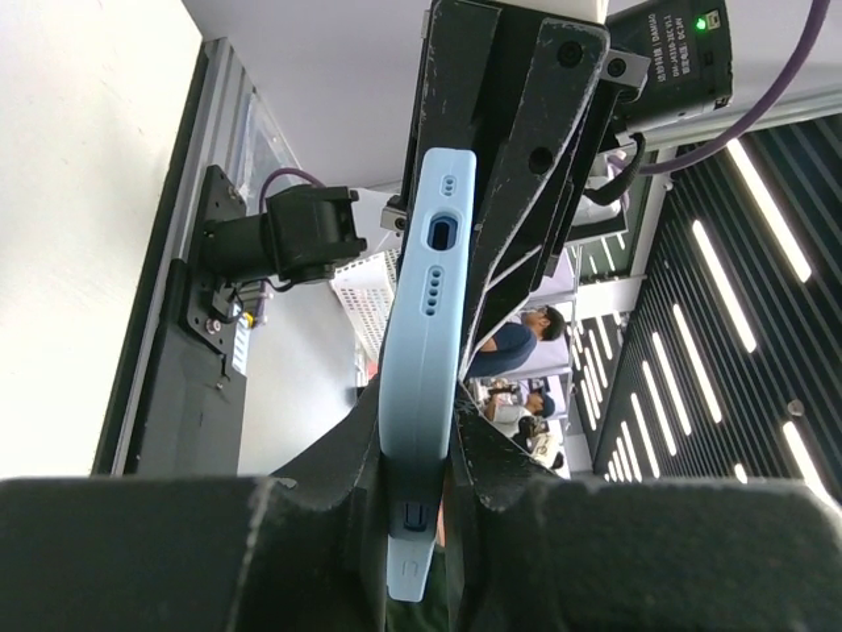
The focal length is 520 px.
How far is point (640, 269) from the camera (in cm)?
476.0
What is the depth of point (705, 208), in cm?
402.7
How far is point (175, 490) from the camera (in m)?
0.034
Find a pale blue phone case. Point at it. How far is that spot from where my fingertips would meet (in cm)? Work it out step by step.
Where the fingertips would meet: at (418, 384), depth ≈ 14.9 cm
Pale blue phone case: at (419, 365), depth ≈ 8.6 cm
Forward = object depth − fingertip depth = 8.6 − 14.9 = -6.3 cm
Right of the fingertips ≈ 0.1 cm
Down from the fingertips ≈ -1.0 cm
Total distance = √(forward² + right² + down²) = √((-6.3)² + 0.1² + (-1.0)²) = 6.4 cm
